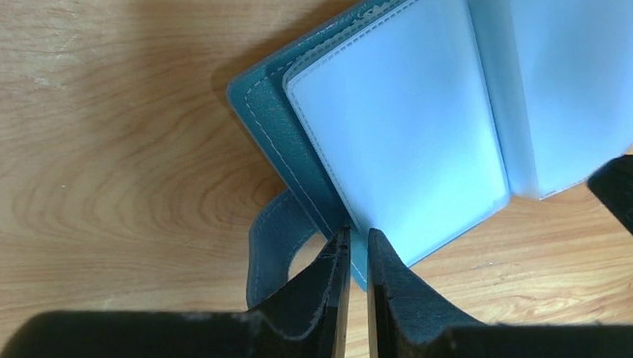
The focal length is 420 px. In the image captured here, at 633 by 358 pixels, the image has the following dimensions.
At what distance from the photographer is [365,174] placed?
13.1 centimetres

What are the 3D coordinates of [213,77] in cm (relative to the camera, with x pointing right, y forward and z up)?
(-2.7, 11.5, 2.7)

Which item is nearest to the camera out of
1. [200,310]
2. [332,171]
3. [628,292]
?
[332,171]

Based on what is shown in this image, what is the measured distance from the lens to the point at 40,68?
103 millimetres

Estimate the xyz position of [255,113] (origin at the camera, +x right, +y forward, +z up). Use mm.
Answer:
(-16, 117, 18)

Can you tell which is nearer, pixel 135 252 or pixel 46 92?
pixel 46 92

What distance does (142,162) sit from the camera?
120mm

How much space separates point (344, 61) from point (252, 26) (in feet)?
0.084

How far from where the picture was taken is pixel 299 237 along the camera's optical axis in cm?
14.4

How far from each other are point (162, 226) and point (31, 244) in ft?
0.106

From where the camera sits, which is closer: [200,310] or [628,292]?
[200,310]

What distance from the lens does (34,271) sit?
0.406 feet

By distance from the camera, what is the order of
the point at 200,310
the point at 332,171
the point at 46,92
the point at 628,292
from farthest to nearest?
the point at 628,292 → the point at 200,310 → the point at 332,171 → the point at 46,92

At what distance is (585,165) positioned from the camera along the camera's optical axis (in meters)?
0.152

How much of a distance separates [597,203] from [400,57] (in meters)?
0.157

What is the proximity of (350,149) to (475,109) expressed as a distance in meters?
0.045

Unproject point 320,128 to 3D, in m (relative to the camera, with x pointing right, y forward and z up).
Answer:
(0.001, 0.118, 0.014)

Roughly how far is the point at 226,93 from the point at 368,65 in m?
0.040

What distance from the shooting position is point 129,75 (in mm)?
109

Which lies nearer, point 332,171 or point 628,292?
point 332,171

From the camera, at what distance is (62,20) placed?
0.100 meters

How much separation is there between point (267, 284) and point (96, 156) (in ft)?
0.190

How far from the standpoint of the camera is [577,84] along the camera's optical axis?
133 mm
